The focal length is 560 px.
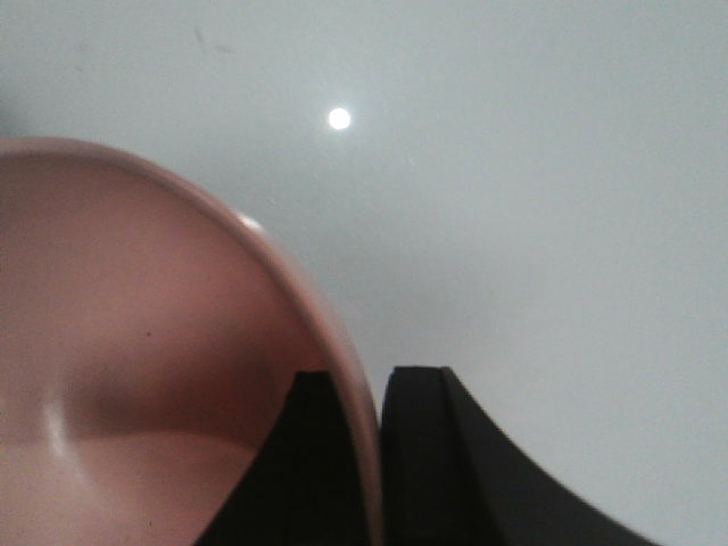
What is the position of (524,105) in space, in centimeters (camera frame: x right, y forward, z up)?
(9.5, 32.6, 9.0)

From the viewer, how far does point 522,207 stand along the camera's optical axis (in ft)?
1.016

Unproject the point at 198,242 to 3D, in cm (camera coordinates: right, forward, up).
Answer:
(-3.9, 13.6, 0.4)

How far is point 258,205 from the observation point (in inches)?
12.46

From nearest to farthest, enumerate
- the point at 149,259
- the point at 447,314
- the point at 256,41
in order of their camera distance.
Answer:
the point at 149,259
the point at 447,314
the point at 256,41

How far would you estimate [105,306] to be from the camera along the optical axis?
0.145m

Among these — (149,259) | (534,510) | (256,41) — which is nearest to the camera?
(534,510)

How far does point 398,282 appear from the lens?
0.301 meters

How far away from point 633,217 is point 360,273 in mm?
151

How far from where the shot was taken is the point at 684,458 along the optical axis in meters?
0.272

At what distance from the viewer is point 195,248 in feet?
0.451

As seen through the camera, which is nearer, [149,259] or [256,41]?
[149,259]

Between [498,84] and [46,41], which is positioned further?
[46,41]

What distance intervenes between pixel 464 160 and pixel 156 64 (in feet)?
0.646

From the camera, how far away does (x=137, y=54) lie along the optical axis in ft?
1.145

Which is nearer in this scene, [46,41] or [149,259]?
[149,259]

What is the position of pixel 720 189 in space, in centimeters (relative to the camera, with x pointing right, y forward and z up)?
(19.5, 30.7, 3.8)

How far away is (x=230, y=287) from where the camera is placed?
0.142 metres

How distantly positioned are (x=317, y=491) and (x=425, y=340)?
0.710ft

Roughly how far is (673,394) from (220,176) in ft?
0.871

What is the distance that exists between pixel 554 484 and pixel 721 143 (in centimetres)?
30.8

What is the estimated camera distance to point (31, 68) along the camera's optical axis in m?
0.349

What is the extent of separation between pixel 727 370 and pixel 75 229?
298mm
